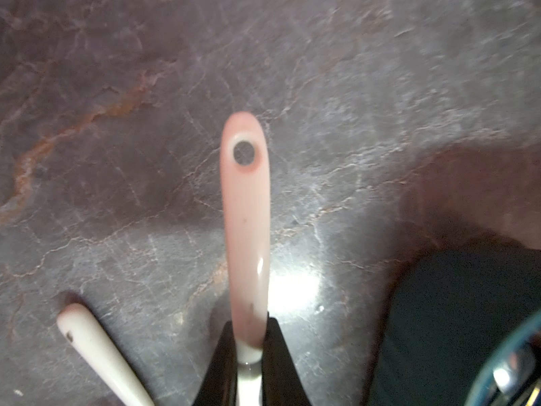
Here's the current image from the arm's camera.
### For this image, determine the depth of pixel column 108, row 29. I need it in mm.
100 mm.

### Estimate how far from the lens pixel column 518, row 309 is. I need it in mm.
100 mm.

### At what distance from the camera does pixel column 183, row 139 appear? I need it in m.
0.117 m.

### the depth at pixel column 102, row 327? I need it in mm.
129 mm.

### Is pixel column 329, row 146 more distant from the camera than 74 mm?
Yes.

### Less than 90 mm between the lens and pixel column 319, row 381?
No.

